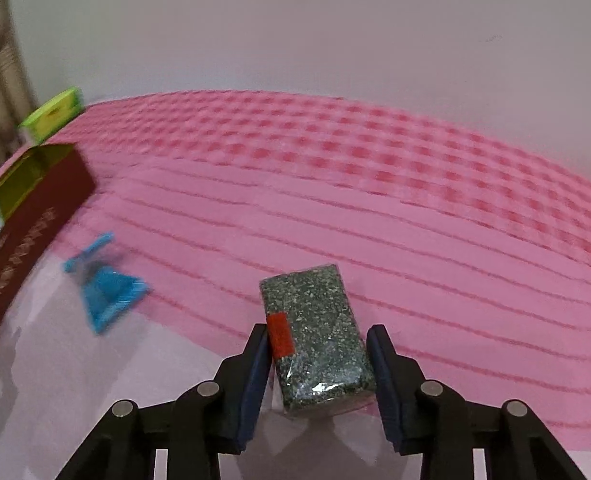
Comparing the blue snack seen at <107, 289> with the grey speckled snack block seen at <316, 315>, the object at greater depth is the blue snack.
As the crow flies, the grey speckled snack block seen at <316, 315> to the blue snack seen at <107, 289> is 0.122 metres.
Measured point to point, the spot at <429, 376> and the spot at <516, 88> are 0.283 metres apart.
